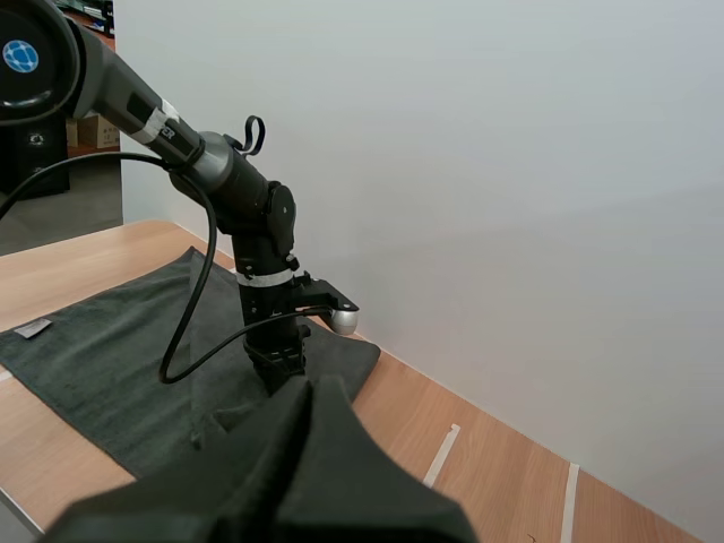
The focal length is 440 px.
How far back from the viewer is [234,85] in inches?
26.05

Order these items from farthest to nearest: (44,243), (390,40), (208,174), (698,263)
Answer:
1. (44,243)
2. (390,40)
3. (698,263)
4. (208,174)

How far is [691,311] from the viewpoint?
475 mm

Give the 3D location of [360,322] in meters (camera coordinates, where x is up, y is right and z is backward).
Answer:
(-0.076, -0.010, -0.705)

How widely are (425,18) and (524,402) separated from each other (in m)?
0.511

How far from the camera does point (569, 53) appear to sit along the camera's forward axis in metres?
0.447

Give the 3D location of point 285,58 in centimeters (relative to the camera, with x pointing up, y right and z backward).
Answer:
(30.1, -11.3, -60.4)

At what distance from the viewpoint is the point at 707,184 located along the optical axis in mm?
430

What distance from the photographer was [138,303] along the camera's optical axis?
62.4 cm

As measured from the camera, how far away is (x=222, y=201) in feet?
1.303

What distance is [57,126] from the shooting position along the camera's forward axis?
1.905m

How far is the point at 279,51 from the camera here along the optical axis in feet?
1.985

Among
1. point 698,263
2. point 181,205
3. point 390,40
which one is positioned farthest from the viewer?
point 181,205

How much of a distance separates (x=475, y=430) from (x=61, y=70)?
59.3 cm

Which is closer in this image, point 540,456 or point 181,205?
point 540,456

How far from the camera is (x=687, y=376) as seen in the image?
500 millimetres

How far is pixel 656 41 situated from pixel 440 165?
0.245m

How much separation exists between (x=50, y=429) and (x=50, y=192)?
2.019 metres

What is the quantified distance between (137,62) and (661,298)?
33.84 inches

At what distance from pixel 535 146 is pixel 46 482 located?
23.48 inches

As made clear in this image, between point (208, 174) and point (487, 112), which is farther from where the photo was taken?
point (487, 112)

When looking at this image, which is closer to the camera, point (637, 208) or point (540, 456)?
point (637, 208)

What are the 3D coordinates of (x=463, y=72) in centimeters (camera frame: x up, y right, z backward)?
(23.3, 11.1, -50.2)
